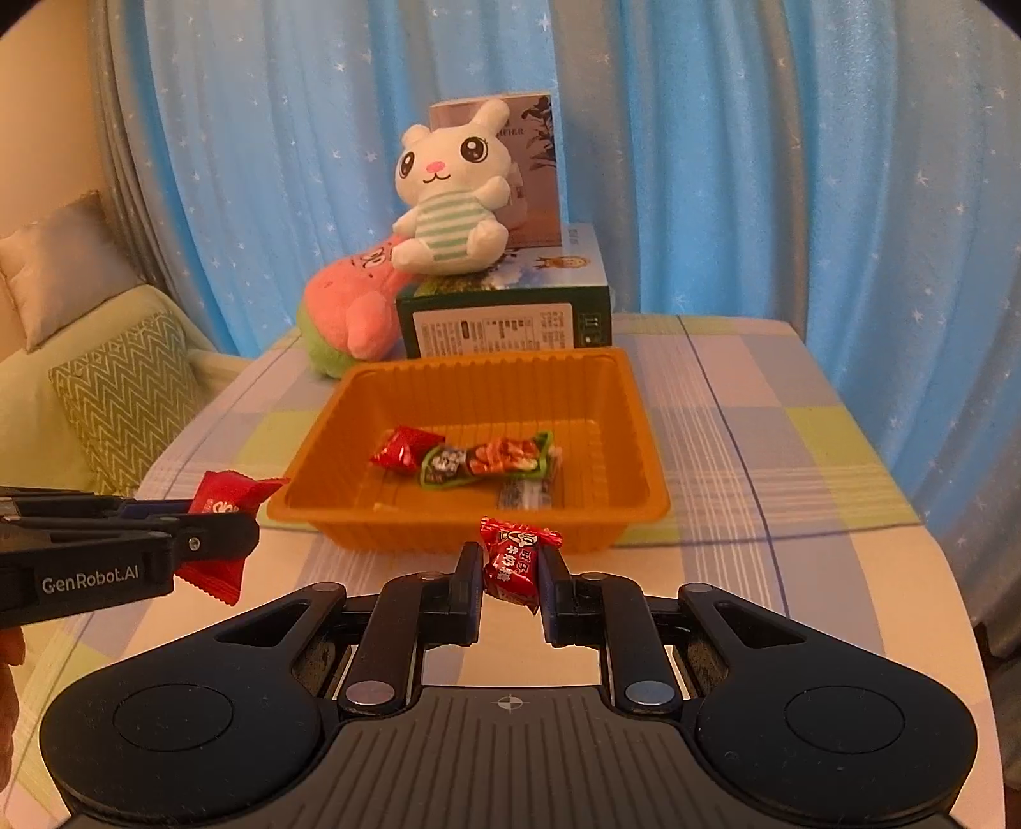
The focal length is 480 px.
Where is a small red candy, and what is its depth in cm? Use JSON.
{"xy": [409, 444], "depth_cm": 40.7}
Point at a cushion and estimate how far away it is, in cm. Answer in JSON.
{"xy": [129, 395], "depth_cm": 90.4}
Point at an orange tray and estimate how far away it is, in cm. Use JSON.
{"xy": [582, 393], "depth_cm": 44.4}
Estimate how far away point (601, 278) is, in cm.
41.7
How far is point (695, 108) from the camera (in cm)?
53.1
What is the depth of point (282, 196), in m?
0.86
